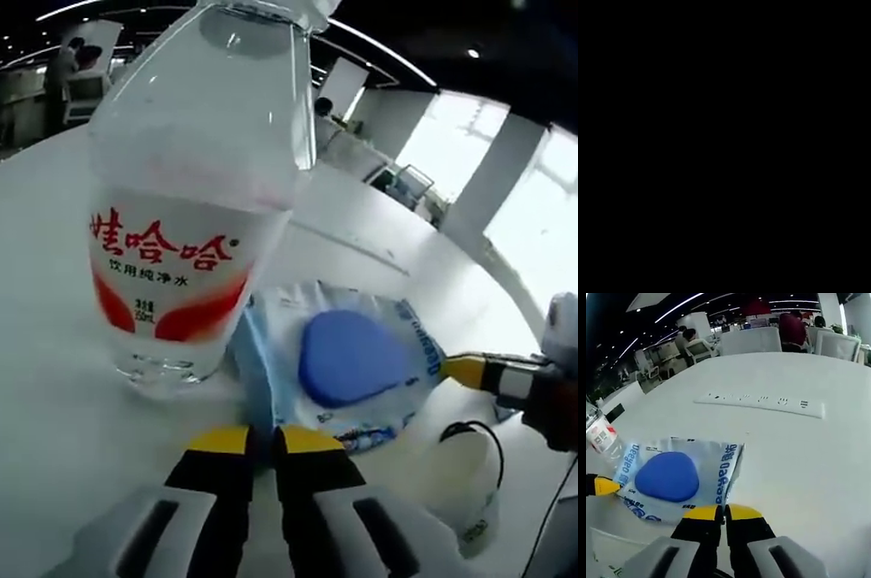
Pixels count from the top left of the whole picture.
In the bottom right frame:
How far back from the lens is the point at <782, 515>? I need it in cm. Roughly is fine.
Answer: approx. 13 centimeters
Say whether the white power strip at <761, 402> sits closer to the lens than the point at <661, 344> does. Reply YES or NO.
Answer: YES
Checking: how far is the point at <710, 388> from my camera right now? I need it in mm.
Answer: approx. 433 millimeters
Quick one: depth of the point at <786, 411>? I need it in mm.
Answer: approx. 259 millimeters
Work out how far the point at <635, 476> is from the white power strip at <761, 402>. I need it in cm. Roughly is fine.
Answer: approx. 29 centimeters
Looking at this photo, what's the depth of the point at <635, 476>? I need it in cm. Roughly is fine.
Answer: approx. 19 centimeters
